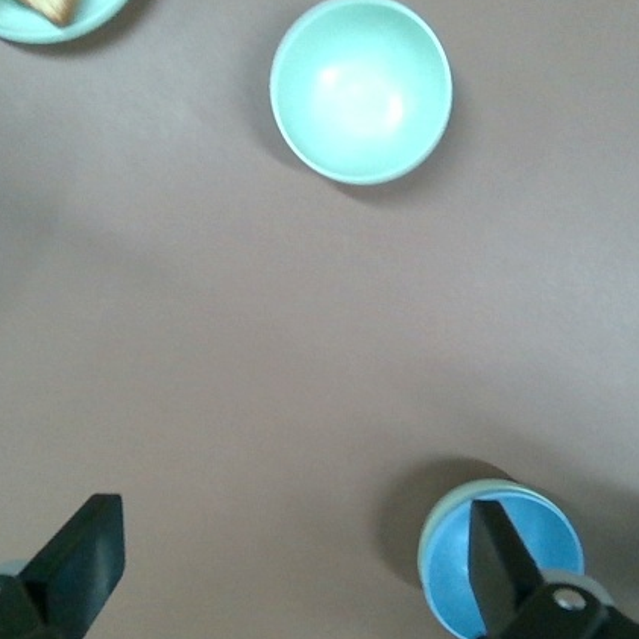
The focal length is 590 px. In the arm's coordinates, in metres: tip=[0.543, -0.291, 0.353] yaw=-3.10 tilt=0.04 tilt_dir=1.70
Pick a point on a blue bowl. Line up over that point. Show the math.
Blue bowl: at (361, 73)
Going straight down, the gripper lands at: (321, 329)
Gap right in the image ≈ 0.037 m
Gap up in the image ≈ 0.213 m
Image right, in the arm's axes = (cos(yaw), sin(yaw)) = (cos(-3.10), sin(-3.10)) = (-0.999, -0.042)
Image up, in the arm's axes = (-sin(yaw), cos(yaw)) = (0.042, -0.999)
Move = gap right × image right + gap up × image up = 0.037 × (-0.999, -0.042) + 0.213 × (0.042, -0.999) = (-0.028, -0.214) m
Goal = tip + move = (0.543, -0.291) + (-0.028, -0.214) = (0.515, -0.505) m
Distance to move = √((-0.028)² + (-0.214)²) = 0.216 m
Lined up to begin with (within 0.02 m)? 0.216 ≥ 0.02, so no
